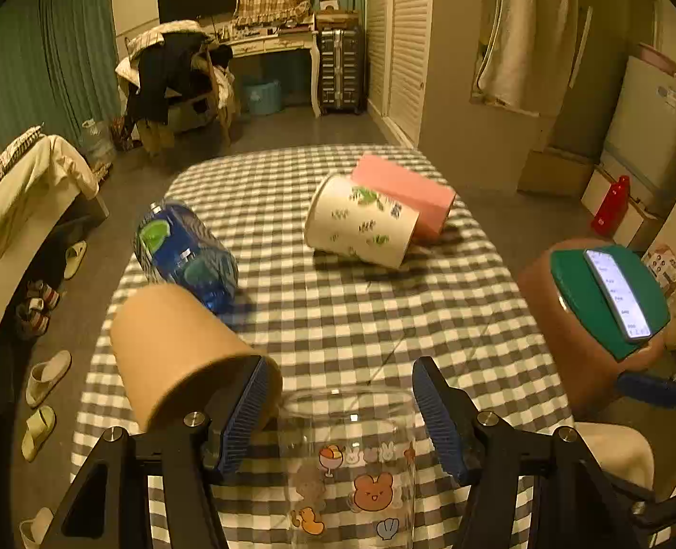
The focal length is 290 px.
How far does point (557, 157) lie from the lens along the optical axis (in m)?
1.16

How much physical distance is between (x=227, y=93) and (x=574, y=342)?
1.91 meters

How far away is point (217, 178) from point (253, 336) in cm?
27.4

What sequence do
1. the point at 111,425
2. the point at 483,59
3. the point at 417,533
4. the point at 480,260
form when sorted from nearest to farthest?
the point at 417,533 < the point at 111,425 < the point at 480,260 < the point at 483,59

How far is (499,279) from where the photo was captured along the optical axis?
24.0 centimetres

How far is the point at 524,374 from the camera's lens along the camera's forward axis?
177 millimetres

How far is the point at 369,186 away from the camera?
0.829 ft

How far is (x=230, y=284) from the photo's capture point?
8.62 inches

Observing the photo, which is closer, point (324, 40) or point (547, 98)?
point (547, 98)

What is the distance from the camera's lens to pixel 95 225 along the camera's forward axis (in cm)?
121.6

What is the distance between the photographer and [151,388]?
98 mm

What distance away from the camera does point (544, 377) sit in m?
0.17

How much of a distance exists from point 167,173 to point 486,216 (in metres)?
1.79

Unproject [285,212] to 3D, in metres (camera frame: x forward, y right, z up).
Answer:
(0.316, -0.058, 0.068)

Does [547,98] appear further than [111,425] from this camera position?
Yes

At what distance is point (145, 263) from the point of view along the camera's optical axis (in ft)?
0.66

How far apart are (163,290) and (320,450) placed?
13.2cm

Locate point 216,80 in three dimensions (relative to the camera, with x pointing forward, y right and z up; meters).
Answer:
(1.353, -0.715, 1.156)

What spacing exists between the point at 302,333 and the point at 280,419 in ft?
0.22

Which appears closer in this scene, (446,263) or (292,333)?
(292,333)

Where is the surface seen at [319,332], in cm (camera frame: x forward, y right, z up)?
(21.3, -1.4, -4.2)

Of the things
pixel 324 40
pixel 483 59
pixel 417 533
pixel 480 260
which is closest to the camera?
pixel 417 533

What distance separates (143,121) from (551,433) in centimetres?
211.2
